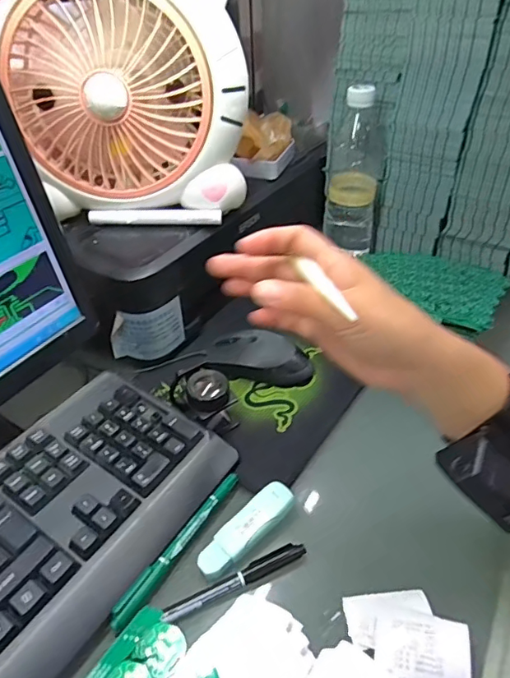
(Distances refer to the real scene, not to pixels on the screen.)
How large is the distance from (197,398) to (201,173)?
247mm

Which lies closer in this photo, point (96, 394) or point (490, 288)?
point (96, 394)

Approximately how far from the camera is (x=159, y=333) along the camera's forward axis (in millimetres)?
516

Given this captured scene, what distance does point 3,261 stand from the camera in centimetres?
39.9

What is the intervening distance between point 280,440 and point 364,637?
17.1 centimetres

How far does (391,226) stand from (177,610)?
0.54 metres

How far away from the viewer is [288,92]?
1.78m

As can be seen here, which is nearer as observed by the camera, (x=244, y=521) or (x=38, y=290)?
(x=244, y=521)

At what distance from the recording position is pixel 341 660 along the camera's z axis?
8.97 inches

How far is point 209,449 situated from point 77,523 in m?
0.12

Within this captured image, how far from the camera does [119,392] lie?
1.514ft

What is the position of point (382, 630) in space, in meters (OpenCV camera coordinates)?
(0.084, 0.191, 0.326)

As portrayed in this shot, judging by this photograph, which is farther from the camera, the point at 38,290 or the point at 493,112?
the point at 493,112

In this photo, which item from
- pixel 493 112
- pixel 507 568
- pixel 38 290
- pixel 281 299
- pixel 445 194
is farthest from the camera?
pixel 445 194

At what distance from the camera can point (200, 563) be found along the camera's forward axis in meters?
0.36

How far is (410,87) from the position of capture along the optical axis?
582 mm

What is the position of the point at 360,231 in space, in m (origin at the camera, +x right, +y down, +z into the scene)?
(0.147, -0.150, 0.685)

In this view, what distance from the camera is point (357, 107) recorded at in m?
0.59

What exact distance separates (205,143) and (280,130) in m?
0.22

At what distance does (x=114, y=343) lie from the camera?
0.52 meters

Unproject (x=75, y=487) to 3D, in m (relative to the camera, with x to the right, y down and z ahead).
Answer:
(-0.141, 0.117, 0.388)

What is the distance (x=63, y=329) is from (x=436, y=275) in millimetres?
412

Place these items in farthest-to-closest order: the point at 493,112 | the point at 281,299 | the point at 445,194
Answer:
the point at 445,194
the point at 493,112
the point at 281,299
